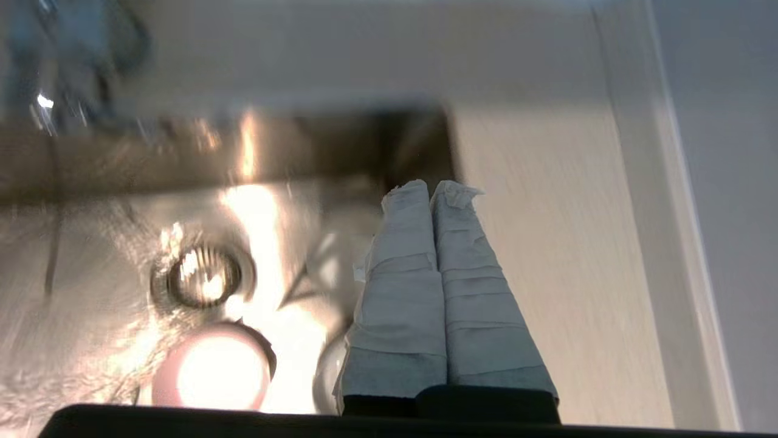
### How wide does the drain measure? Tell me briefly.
The breadth of the drain is about 90 millimeters.

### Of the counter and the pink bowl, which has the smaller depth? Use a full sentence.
Of the counter and the pink bowl, the lower depth value goes to the counter.

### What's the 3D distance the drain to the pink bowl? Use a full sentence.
Measured point to point, the drain and the pink bowl are 118 millimeters apart.

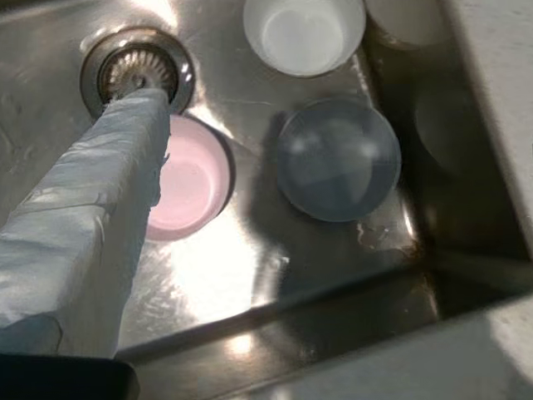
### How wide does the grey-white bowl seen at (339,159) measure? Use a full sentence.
The breadth of the grey-white bowl seen at (339,159) is about 135 millimeters.

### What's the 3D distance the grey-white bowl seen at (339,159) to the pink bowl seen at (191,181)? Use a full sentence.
Measured point to point, the grey-white bowl seen at (339,159) and the pink bowl seen at (191,181) are 161 millimeters apart.

